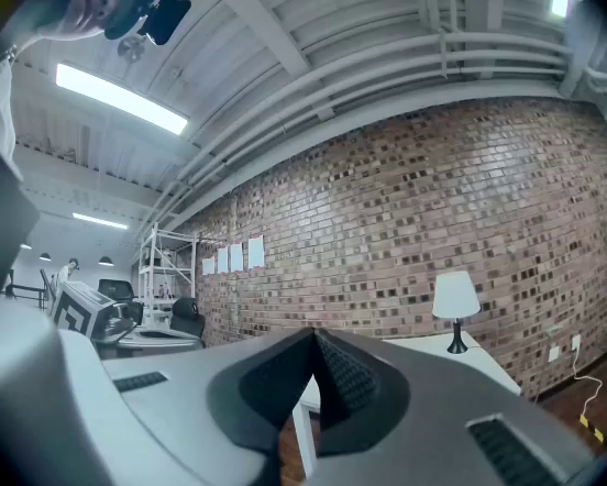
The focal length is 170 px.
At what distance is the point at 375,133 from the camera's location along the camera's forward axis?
108.4 cm

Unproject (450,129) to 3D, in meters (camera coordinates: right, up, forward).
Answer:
(1.037, 0.818, 0.781)

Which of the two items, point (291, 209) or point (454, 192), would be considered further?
point (291, 209)

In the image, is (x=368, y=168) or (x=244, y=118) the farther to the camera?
(x=244, y=118)

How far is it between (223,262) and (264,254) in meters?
0.631

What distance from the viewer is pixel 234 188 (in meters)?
1.896

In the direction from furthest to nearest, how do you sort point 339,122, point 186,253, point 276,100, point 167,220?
point 167,220 > point 186,253 > point 339,122 > point 276,100

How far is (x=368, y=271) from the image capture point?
98.2 centimetres

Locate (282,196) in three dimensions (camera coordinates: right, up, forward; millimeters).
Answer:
(-195, 419, 1459)

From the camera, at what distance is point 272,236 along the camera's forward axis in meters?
1.433

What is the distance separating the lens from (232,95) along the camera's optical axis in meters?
1.271

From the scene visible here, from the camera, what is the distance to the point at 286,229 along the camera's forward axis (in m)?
1.368

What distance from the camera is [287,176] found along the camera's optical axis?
57.69 inches

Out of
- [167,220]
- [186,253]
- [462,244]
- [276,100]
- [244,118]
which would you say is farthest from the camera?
[167,220]

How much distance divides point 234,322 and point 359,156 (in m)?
1.872

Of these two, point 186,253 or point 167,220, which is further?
point 167,220

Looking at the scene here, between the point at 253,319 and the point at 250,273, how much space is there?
421mm

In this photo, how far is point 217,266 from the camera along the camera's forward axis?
181.2cm

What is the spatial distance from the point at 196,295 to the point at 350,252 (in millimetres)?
2110

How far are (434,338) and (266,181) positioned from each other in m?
1.823

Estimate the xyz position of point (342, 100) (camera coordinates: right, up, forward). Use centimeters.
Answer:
(29.1, 112.3, 103.9)

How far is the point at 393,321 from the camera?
2.798ft

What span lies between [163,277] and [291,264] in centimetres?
232.0
